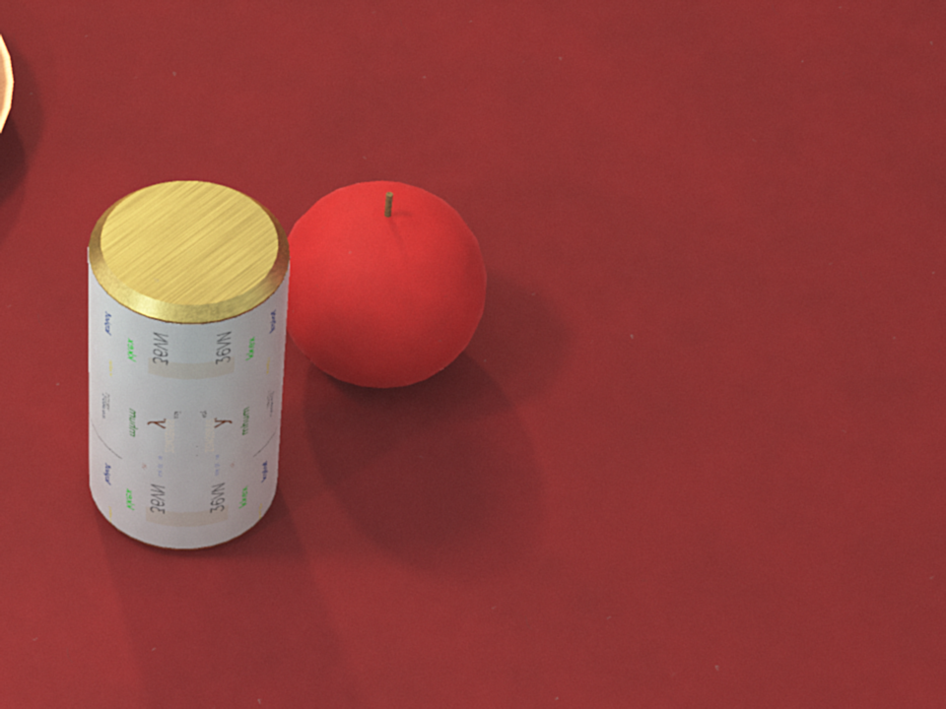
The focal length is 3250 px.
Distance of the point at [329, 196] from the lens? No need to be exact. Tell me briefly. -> I'd estimate 117 centimetres.
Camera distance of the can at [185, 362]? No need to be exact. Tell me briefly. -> The can at [185, 362] sits about 106 centimetres away.
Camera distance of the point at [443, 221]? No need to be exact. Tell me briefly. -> Close to 116 centimetres.
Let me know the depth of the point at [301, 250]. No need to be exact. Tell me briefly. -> 116 centimetres, roughly.
